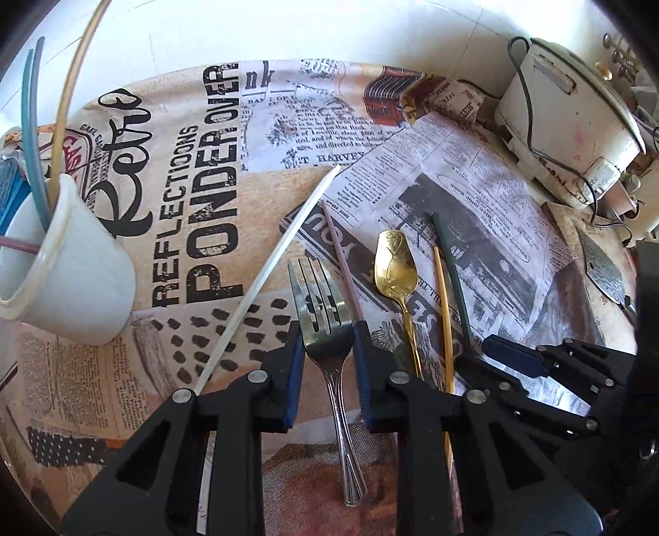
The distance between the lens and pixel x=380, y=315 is six inches.
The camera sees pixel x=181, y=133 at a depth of nine inches.
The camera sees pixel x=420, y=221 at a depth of eight inches.
